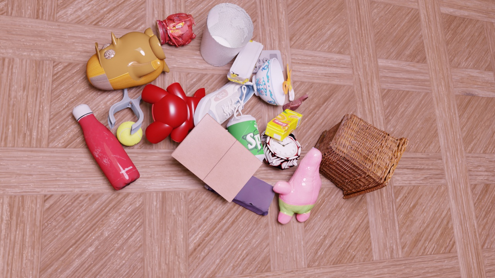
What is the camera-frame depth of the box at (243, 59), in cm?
105.4
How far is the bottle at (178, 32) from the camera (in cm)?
102.8
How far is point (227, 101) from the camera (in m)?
0.944
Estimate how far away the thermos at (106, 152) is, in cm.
90.9
